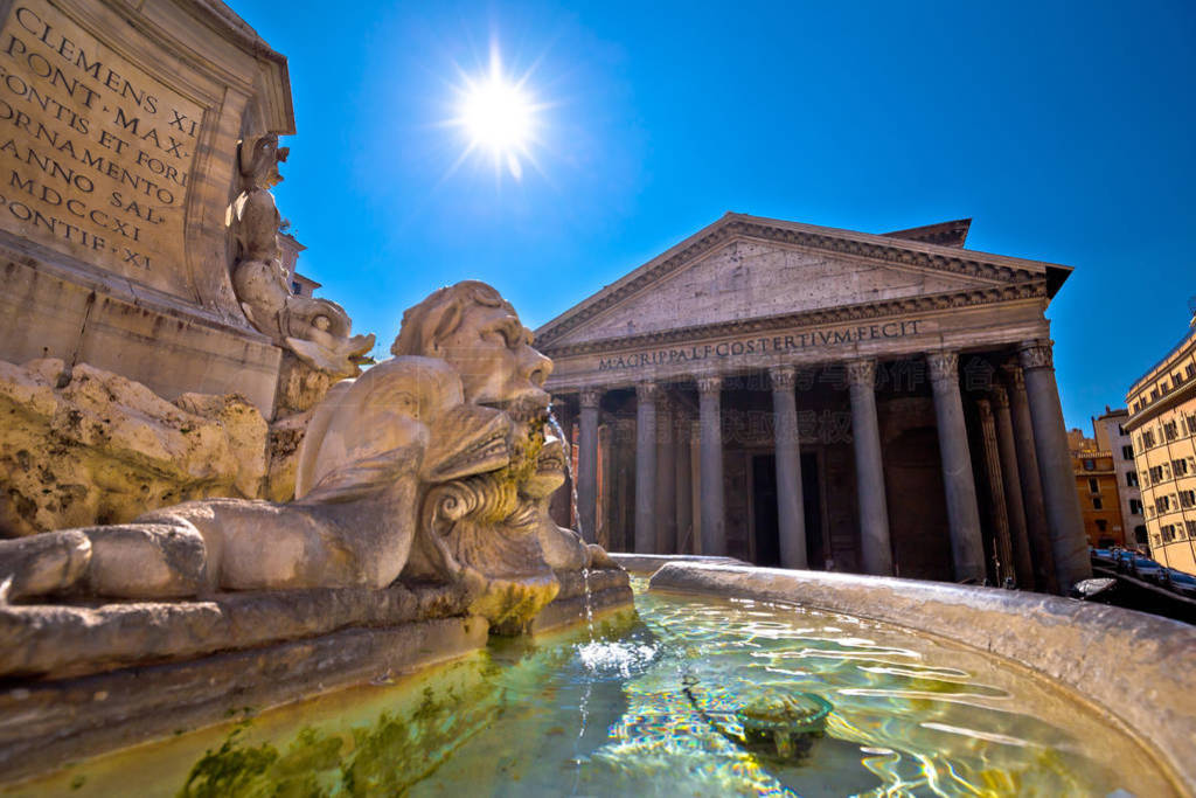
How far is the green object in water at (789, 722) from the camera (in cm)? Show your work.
Edges: (735, 712), (831, 712)
Physical size: about 27.5 cm
Apparent size = 831 - 735 = 96 px
Focal length: about 580 px
Depth = focal length * physical size / apparent size = 580 * 27.5 / 96 = 166.1 cm
